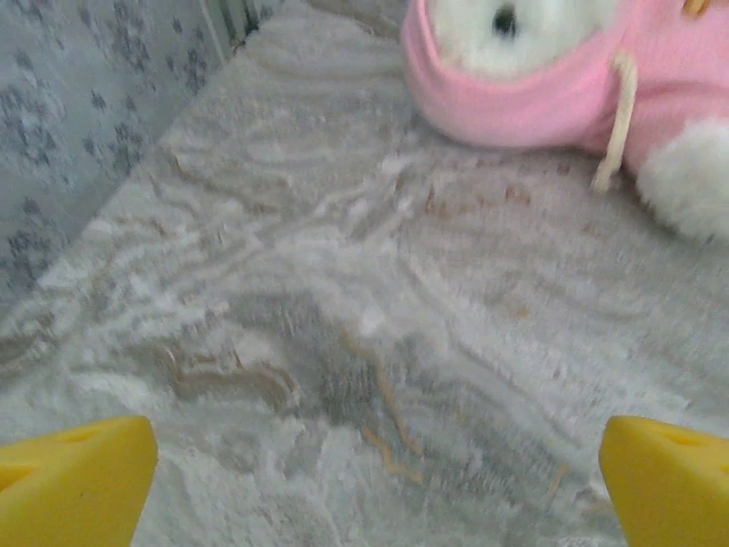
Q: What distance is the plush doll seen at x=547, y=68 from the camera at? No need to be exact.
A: About 20 centimeters.
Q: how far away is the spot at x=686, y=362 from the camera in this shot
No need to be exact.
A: Roughly 18 centimeters.
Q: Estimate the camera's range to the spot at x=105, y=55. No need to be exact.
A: Estimated at 32 centimeters.
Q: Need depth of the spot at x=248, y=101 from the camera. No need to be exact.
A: Around 32 centimeters.
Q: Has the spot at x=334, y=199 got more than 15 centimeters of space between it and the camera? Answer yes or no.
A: yes
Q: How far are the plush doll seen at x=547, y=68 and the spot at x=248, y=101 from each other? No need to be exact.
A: ~21 centimeters
